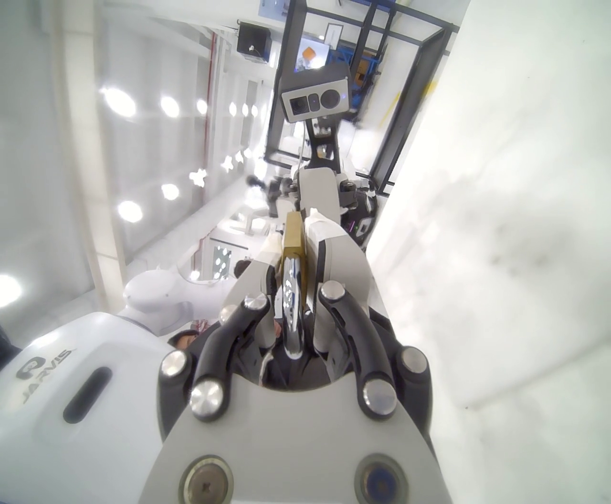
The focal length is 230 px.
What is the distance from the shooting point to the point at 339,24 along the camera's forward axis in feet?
11.275

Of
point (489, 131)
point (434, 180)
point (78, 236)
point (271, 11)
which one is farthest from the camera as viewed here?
point (78, 236)

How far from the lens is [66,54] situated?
255.8cm

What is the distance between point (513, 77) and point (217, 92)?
18.453ft

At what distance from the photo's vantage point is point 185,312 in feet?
1.571

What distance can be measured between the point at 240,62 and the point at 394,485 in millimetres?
5973

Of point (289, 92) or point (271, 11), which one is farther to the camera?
point (271, 11)

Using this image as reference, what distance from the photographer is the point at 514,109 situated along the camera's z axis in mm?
252

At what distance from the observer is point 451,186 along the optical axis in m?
0.340

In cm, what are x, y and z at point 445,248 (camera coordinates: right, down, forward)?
(20.5, 1.2, 32.0)

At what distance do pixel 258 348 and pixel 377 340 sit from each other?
44 millimetres

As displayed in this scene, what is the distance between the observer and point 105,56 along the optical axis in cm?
277.2

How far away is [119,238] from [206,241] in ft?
6.463

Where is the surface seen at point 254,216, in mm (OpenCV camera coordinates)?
(-1155, -597, 5790)

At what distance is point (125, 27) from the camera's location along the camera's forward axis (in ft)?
9.335

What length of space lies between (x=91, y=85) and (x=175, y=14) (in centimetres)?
166.0

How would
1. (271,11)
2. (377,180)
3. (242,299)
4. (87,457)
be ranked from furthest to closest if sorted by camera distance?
(271,11)
(377,180)
(87,457)
(242,299)

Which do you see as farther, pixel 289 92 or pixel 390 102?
pixel 390 102

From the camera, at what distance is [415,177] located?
468 millimetres

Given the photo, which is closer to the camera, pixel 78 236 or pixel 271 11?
pixel 271 11

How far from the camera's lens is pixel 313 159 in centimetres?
26.4

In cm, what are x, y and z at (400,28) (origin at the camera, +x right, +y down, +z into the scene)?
(147.4, -310.3, 318.8)

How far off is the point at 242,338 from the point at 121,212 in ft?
15.493
